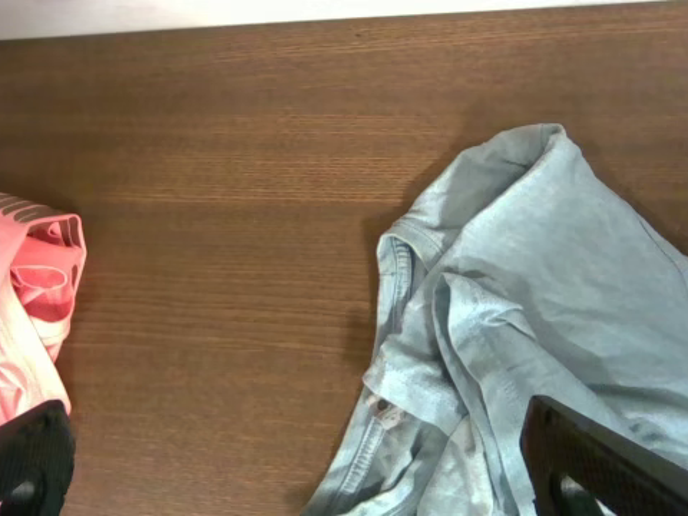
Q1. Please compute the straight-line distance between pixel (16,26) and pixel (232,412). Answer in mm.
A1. 352 mm.

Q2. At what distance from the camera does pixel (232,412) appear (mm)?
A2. 297 mm.

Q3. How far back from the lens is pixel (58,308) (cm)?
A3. 29.7 cm.

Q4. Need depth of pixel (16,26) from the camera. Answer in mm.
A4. 352 mm.

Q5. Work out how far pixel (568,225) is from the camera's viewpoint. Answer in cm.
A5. 30.1 cm.

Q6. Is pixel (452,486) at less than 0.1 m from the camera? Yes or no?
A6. No.

